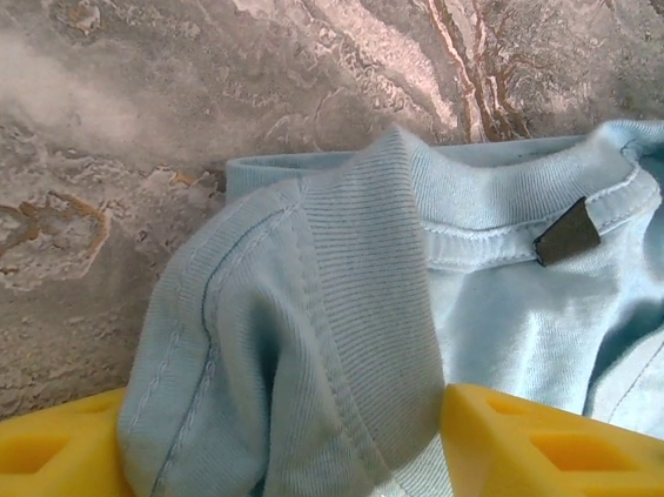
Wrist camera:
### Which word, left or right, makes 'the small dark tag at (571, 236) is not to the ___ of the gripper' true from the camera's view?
left

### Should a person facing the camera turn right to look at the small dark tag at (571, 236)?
no

